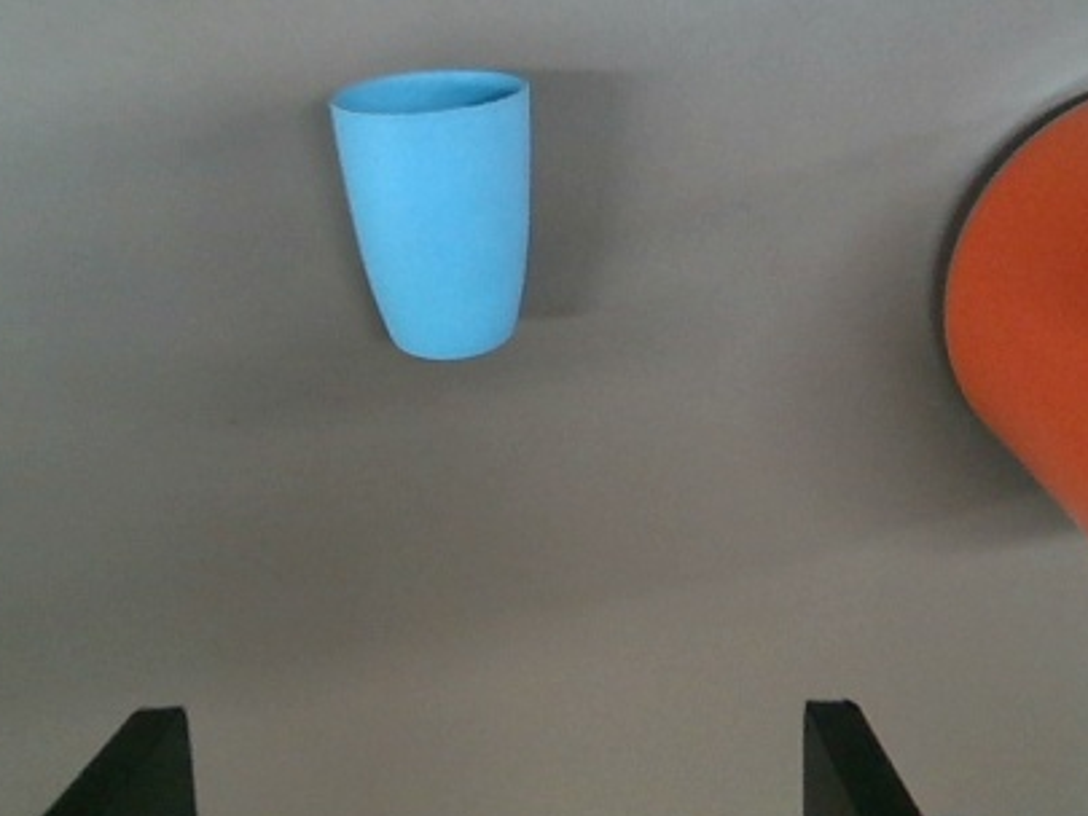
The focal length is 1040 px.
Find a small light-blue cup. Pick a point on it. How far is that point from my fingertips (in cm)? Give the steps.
Where the fingertips would meet: pixel (499, 720), depth ≈ 16.4 cm
Small light-blue cup: pixel (433, 143), depth ≈ 37.6 cm
Ahead = object depth - fingertip depth = 37.6 - 16.4 = 21.2 cm
Right of the fingertips ≈ -3.8 cm
Down from the fingertips ≈ -13.2 cm
Distance = √(ahead² + right² + down²) = √(21.2² + (-3.8)² + (-13.2)²) = 25.3 cm
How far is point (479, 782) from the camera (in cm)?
56.6
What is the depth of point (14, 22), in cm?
43.0
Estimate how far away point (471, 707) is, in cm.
54.9
